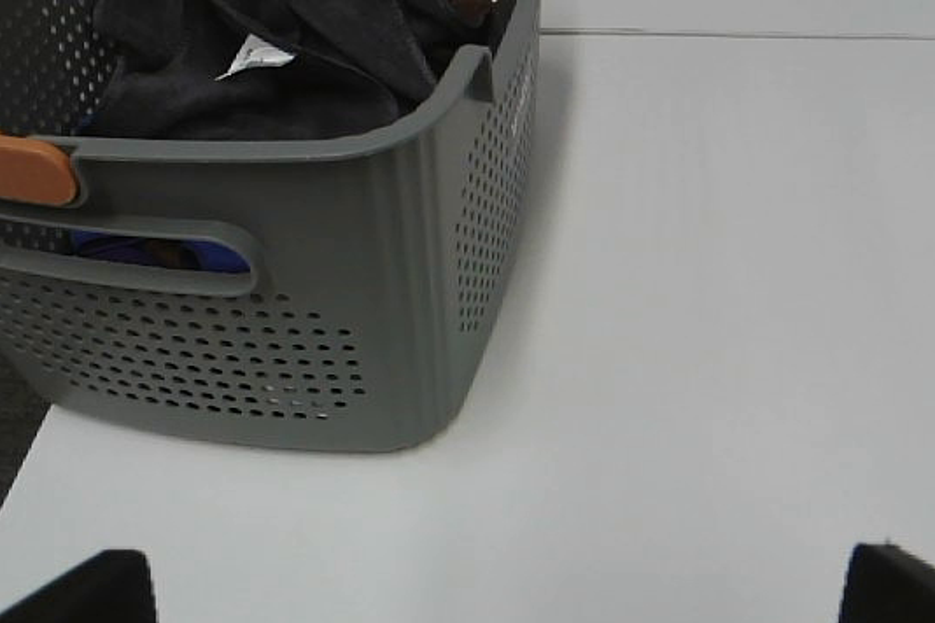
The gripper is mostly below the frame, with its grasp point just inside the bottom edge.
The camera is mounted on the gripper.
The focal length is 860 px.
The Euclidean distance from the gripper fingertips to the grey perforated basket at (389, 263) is 0.222 meters.
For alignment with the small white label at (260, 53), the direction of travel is left.
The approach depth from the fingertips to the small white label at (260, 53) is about 0.384 meters.
